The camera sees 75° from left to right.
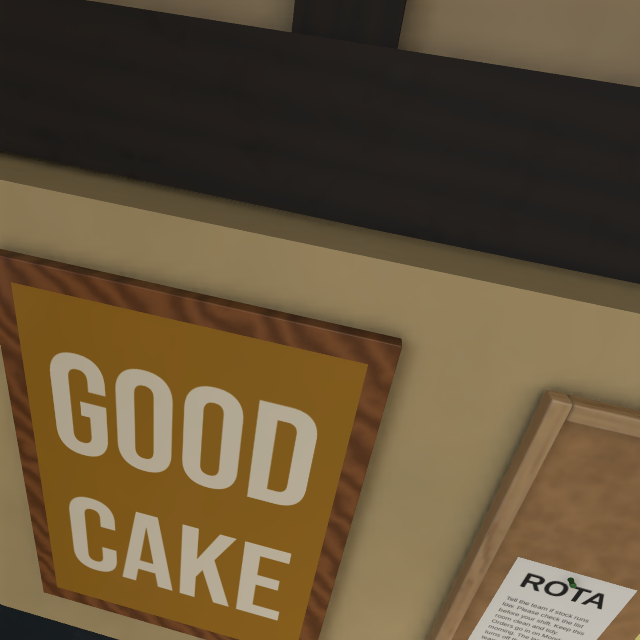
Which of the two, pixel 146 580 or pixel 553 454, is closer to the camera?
pixel 553 454

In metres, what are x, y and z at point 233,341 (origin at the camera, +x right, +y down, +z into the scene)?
(-0.096, 0.024, 0.464)

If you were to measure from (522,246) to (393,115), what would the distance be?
0.749 feet

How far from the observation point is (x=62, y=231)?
0.468 metres

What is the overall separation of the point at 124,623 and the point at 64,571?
16.8 cm

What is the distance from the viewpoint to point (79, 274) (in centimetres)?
46.3

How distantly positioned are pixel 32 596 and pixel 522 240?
1.033 m

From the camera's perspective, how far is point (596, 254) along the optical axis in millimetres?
518

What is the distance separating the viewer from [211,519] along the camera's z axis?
58.5 centimetres

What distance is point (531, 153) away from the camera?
486 mm

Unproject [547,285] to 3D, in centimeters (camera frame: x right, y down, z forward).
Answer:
(24.0, -3.6, 44.0)

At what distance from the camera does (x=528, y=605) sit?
1.825 feet

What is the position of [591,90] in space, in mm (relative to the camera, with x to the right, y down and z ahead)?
(295, -250, 454)

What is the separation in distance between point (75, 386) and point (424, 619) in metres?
0.601

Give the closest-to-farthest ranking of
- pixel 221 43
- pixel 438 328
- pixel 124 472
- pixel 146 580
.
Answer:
pixel 438 328
pixel 221 43
pixel 124 472
pixel 146 580

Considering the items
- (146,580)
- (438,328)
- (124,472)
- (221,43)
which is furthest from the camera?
(146,580)

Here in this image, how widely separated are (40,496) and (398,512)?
20.83 inches

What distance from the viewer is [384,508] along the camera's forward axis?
0.552m

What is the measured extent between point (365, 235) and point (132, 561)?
2.004ft

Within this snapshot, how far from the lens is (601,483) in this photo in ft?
1.526

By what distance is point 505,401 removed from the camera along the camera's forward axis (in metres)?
0.462

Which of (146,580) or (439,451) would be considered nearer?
(439,451)

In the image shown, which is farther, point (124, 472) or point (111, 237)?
point (124, 472)
